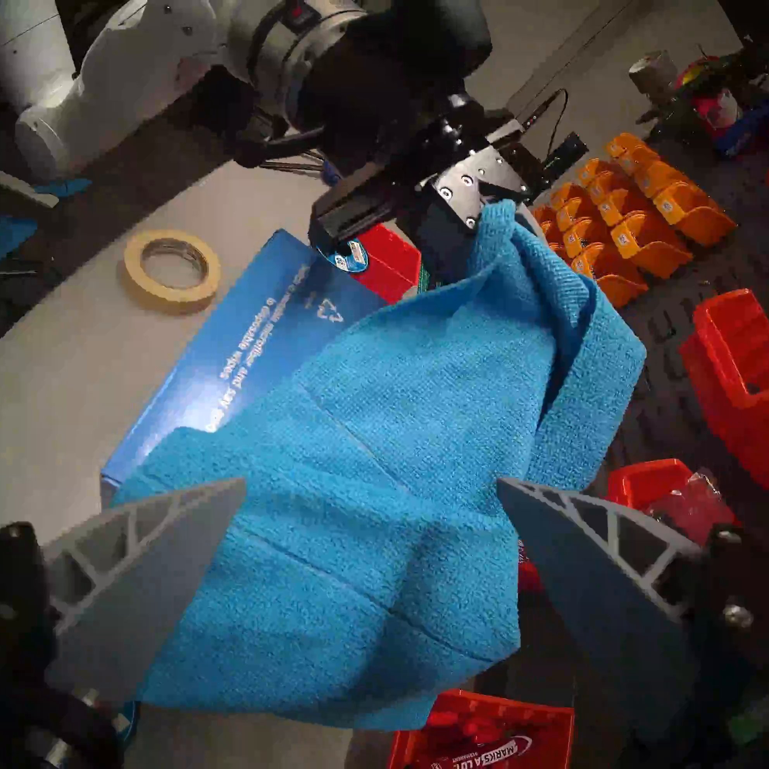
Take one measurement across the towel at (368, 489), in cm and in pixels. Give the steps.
True size ≈ 14.3 cm
Edge pixels: (289, 379), (493, 663)
Size in the image = √((493 − 289)² + (663 − 379)²) = 350 px
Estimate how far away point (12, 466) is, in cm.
27.1
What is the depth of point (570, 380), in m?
0.16
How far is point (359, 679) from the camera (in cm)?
13.4
